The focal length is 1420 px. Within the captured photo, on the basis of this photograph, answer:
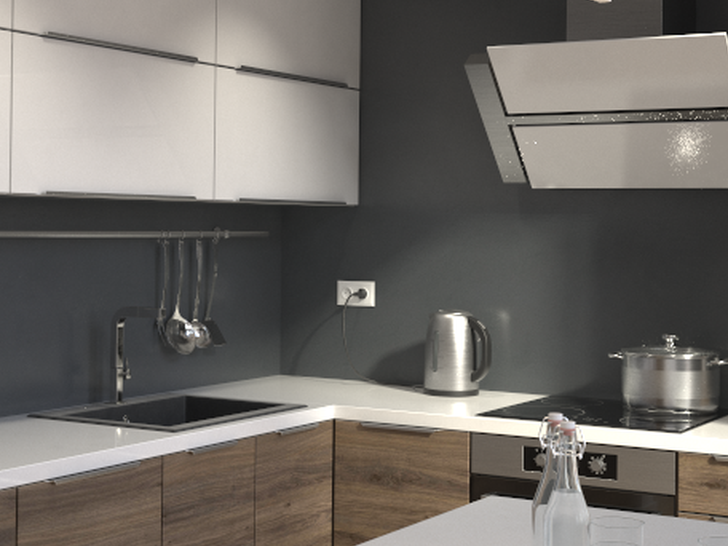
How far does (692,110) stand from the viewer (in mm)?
4004

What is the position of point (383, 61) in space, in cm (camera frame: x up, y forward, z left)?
(72, 480, -7)

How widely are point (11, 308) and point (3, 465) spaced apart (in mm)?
853

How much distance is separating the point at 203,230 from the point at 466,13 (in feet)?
3.69

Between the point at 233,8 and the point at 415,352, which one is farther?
the point at 415,352

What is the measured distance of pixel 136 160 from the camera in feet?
12.6

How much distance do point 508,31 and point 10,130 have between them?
1.79m

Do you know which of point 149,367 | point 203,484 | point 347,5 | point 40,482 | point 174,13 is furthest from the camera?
point 347,5

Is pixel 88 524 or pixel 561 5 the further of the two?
pixel 561 5

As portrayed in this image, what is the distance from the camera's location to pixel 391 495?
13.6ft

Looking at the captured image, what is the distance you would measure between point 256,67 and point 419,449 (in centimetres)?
125

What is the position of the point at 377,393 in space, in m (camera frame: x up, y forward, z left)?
(-0.38, 4.53, -0.04)

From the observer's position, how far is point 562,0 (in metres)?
4.46

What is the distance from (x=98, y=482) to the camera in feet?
10.9

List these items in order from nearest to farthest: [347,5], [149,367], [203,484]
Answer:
[203,484] → [149,367] → [347,5]

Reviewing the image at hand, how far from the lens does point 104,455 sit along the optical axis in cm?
335

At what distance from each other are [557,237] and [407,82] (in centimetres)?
75

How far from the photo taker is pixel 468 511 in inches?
106

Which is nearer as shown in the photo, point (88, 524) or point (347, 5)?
point (88, 524)

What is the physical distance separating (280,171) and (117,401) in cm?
88

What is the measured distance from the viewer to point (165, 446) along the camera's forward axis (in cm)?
355

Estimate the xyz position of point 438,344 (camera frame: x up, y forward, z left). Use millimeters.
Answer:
(-222, 4468, -234)

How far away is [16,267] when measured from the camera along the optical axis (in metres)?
3.92
